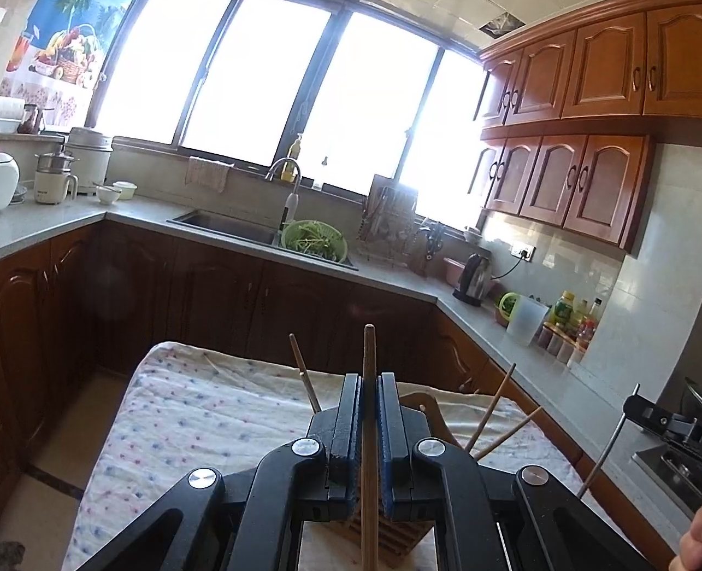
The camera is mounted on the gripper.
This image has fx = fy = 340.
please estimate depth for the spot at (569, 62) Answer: 97 centimetres
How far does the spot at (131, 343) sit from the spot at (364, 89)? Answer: 182 centimetres
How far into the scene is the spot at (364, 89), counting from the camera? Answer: 176 centimetres
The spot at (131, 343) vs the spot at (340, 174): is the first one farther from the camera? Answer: no
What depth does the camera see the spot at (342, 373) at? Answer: 143 centimetres
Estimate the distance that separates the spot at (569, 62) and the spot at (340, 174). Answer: 137 centimetres
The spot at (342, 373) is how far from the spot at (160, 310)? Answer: 82 centimetres
